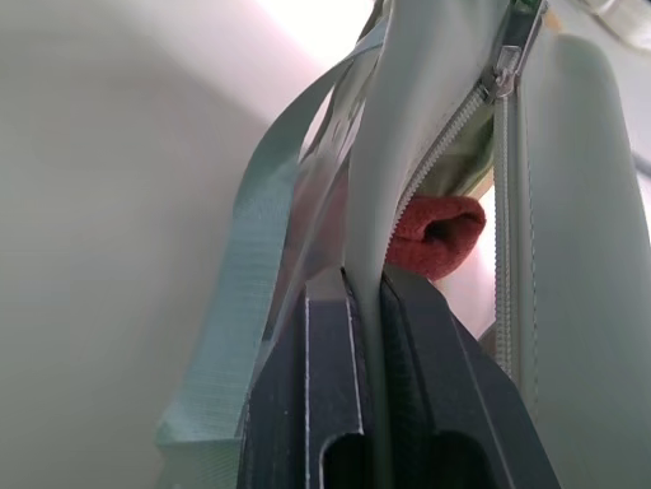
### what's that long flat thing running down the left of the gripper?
it's a light blue-green woven strap.

### Figure out whether the point at (624, 14) or the point at (523, 201) is nearer the camera. Reply in plain English.
In the comparison between the point at (523, 201) and the point at (624, 14), the closer to the camera is the point at (523, 201).

### What distance is the point at (410, 392) from the camera at? Reply in plain English.
Seen from the camera, the point at (410, 392) lies at a depth of 6.2cm.

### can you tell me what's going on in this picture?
a dark two-jawed gripper is pinching the side of a pale green, partly unzipped bag with a rolled-up reddish cloth inside, all on a white surface.

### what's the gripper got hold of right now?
the edge of a zippered opening

### How far is the fabric at pixel (366, 299) from me, looking through this camera? Reply in plain English.
The fabric at pixel (366, 299) appears at a camera distance of 8.0cm.

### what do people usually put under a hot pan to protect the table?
a trivet

